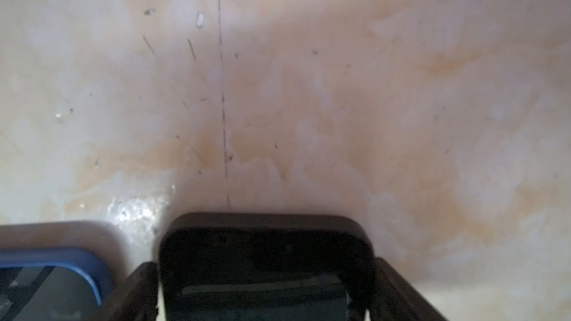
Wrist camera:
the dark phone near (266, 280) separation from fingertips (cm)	0.7
